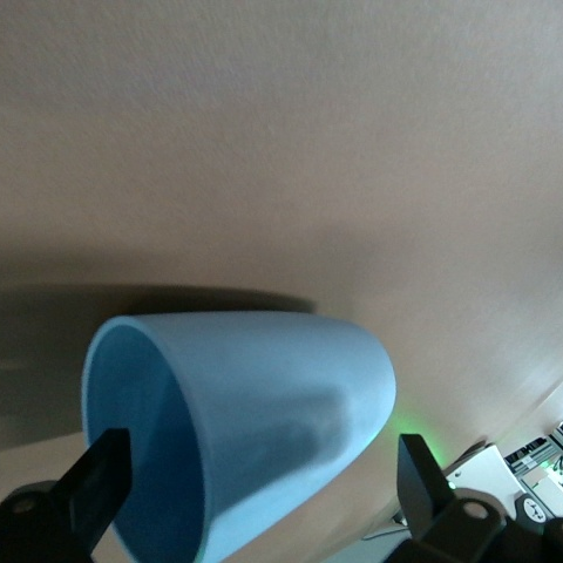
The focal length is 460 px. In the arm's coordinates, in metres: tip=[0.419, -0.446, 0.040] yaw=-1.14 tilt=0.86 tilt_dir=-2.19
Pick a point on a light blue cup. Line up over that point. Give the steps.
Light blue cup: at (246, 409)
Where the gripper would land: (264, 458)
Gap right in the picture ≈ -0.005 m
Gap up in the picture ≈ 0.049 m
Picture right, in the arm's axes = (cos(yaw), sin(yaw)) = (cos(-1.14), sin(-1.14)) = (0.418, -0.909)
Picture up, in the arm's axes = (-sin(yaw), cos(yaw)) = (0.909, 0.418)
Move = gap right * picture right + gap up * picture up = -0.005 * (0.418, -0.909) + 0.049 * (0.909, 0.418) = (0.042, 0.025) m
New position = tip + move = (0.419, -0.446) + (0.042, 0.025) = (0.461, -0.421) m
Distance to move = sqrt(0.042^2 + 0.025^2) = 0.049 m
Lined up already (within 0.02 m)? 0.049 >= 0.02, so no
